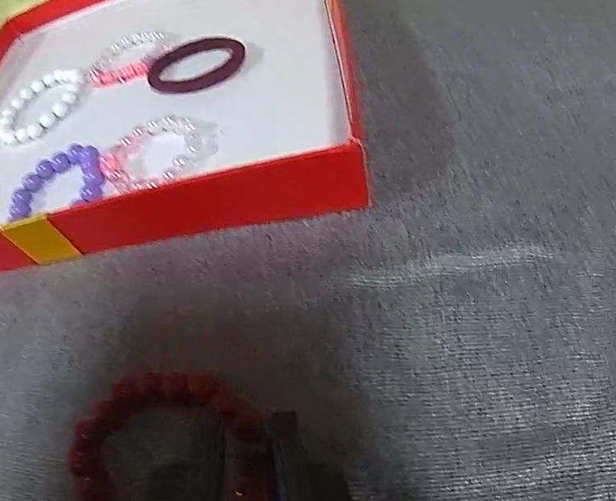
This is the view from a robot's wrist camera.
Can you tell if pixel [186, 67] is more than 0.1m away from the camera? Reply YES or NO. YES
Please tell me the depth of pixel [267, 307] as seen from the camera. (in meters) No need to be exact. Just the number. 0.16
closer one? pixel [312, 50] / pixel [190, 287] pixel [190, 287]
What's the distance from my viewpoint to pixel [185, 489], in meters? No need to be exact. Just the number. 0.08
